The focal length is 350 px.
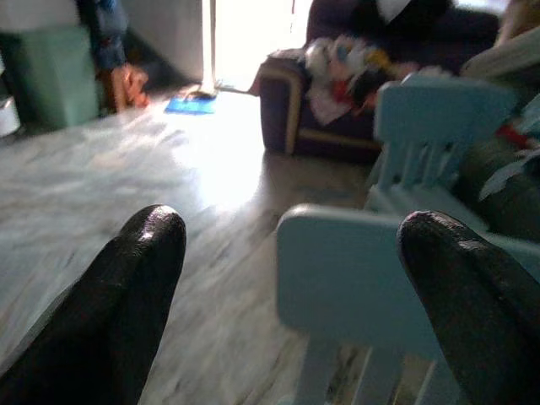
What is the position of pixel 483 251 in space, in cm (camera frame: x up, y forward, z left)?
(-1.0, 7.4, -4.5)

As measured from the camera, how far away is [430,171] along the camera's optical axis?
4.163 ft

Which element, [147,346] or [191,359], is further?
[191,359]

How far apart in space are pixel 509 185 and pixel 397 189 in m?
0.345

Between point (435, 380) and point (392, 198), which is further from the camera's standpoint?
point (392, 198)

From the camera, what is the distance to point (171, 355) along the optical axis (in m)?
0.965

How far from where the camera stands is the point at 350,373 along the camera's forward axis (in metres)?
0.954

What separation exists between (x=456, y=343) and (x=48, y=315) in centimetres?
8.7

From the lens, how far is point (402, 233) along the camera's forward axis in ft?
0.334

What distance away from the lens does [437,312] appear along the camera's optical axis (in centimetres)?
8.6

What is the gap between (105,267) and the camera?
71mm

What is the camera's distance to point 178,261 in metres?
0.098

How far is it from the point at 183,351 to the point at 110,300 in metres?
1.026

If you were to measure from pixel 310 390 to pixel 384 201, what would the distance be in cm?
76.5

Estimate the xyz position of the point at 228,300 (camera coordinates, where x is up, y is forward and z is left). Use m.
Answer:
(-0.323, 1.136, 0.153)

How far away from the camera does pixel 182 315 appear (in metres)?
1.077

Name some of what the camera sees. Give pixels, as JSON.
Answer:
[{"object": "backrest", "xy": [354, 271]}]

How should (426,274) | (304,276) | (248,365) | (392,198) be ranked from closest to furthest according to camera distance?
(426,274)
(304,276)
(248,365)
(392,198)
